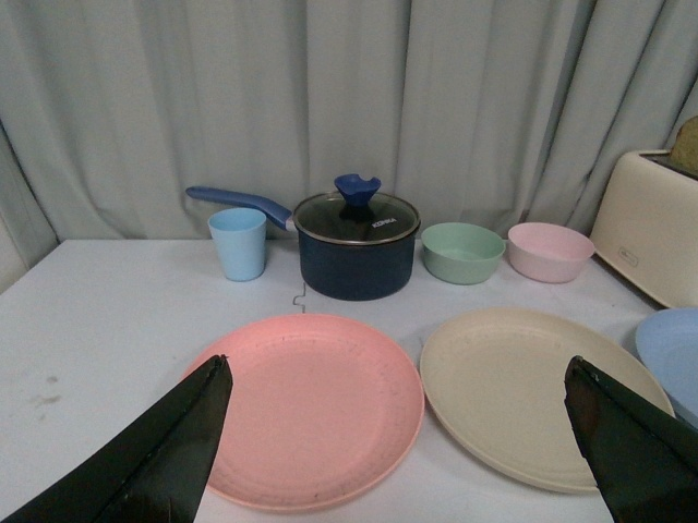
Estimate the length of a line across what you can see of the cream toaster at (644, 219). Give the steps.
True span: about 20.0 cm
Endpoints: (644, 151), (644, 291)
Span in the image = 291 - 151 = 140 px
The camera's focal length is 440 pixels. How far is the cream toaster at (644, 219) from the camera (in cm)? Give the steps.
Depth = focal length * true span / span in the image = 440 * 20.0 / 140 = 62.9 cm
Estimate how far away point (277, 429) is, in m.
0.391
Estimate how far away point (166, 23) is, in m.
0.517
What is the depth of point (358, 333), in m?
0.483
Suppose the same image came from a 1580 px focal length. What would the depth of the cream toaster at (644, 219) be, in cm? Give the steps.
Depth = focal length * true span / span in the image = 1580 * 20.0 / 140 = 225.7 cm
